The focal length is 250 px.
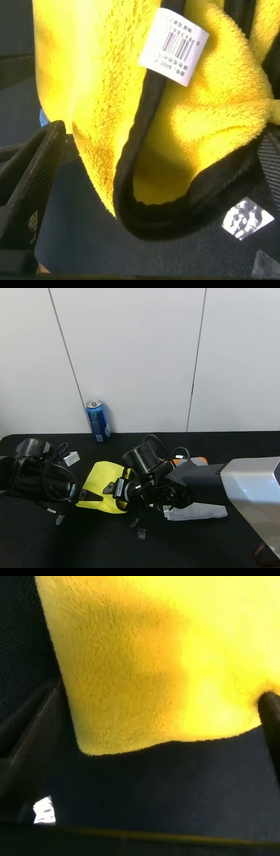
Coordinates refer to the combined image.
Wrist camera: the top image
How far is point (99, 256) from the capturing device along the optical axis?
0.246 meters

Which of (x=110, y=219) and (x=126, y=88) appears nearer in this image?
(x=126, y=88)

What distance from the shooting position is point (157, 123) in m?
0.112

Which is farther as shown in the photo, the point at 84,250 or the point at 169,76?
the point at 84,250

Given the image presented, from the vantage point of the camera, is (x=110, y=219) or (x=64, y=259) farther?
(x=64, y=259)

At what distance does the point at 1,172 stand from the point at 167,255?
0.144 metres

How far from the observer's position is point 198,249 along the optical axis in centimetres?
17.0

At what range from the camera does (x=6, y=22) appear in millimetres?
251

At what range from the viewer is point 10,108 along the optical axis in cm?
28.7

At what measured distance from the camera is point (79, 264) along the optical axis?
0.275 m

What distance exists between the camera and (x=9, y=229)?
71 mm

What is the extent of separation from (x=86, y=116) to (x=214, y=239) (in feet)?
0.369

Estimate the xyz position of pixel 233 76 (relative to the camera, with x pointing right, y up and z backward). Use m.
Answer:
(0.037, 0.025, -0.100)

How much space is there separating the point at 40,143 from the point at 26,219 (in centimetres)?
3.4

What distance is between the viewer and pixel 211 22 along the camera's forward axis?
0.327 ft

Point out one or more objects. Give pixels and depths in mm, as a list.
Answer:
- yellow towel [107, 117]: 110 mm
- small white tag [173, 47]: 96 mm

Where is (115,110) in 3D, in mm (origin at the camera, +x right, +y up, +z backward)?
(-10, 13, -108)
